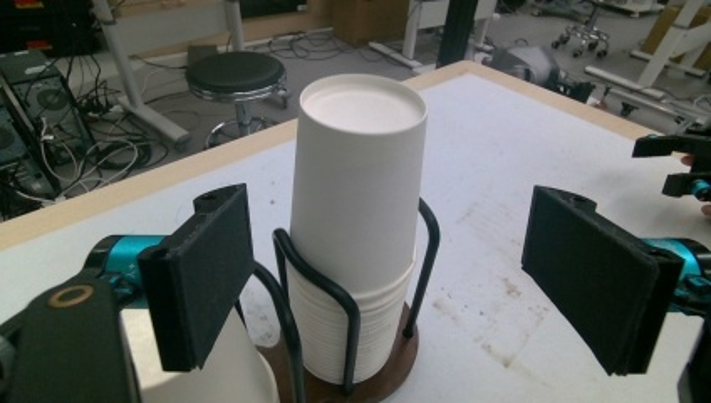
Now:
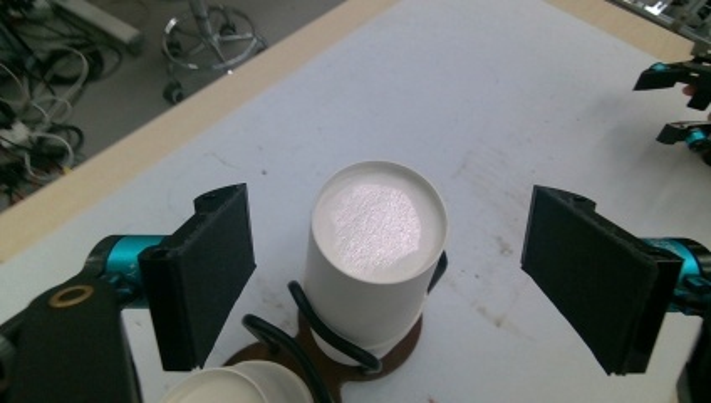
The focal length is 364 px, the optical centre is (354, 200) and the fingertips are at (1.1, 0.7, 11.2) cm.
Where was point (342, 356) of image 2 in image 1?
[324, 371]
